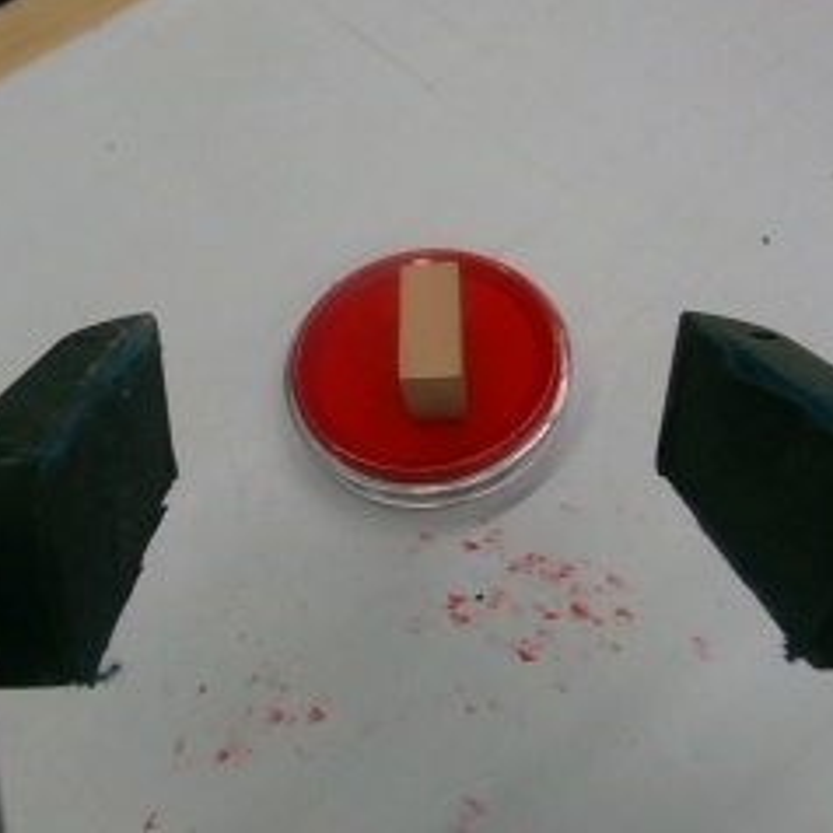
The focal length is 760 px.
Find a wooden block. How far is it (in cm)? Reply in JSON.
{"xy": [432, 337], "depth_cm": 18.8}
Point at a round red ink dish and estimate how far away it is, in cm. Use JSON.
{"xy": [411, 463], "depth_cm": 19.7}
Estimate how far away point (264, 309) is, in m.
0.250
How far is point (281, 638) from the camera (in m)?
0.195
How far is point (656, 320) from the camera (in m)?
0.223
